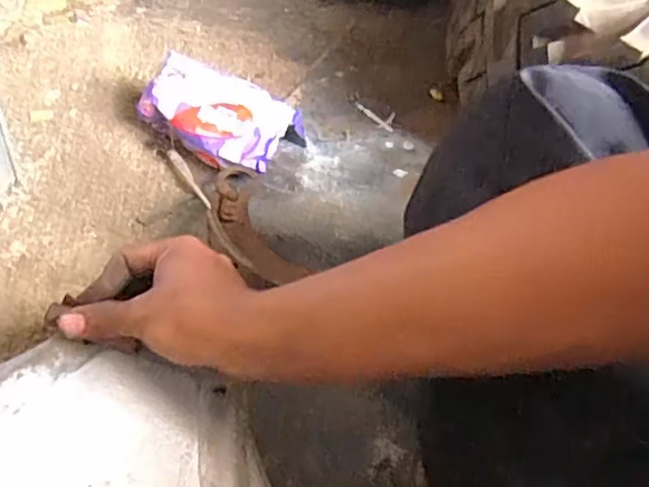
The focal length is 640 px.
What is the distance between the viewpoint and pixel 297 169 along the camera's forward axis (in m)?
0.68

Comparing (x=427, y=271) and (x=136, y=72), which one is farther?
(x=136, y=72)

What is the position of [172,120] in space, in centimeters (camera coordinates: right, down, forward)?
(-15.8, -12.9, 65.6)

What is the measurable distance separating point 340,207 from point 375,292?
324 millimetres

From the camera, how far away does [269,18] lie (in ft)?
2.93

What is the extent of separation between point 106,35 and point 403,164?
43.1 centimetres

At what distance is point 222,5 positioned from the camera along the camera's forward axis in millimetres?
914

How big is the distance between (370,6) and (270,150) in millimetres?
372

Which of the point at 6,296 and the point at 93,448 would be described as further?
the point at 6,296

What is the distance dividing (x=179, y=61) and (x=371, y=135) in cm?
22.9

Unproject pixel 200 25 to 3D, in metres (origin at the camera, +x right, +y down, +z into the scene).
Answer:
(-0.170, -0.300, 0.867)

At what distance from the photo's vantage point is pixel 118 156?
662mm

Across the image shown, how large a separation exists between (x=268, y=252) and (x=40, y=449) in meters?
0.26

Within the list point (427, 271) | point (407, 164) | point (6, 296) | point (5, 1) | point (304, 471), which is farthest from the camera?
point (5, 1)

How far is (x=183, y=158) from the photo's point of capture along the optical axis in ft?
2.16

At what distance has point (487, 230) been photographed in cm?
30.3

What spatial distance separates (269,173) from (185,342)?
1.094ft

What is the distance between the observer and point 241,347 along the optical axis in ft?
1.15

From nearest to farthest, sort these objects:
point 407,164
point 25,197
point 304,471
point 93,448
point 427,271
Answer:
point 427,271 → point 93,448 → point 304,471 → point 25,197 → point 407,164

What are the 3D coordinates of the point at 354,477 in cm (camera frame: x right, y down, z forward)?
(2.2, 16.9, 46.2)

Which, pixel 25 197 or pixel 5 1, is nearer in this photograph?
pixel 25 197

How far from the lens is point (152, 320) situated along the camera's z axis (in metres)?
0.36

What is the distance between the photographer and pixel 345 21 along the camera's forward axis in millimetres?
890
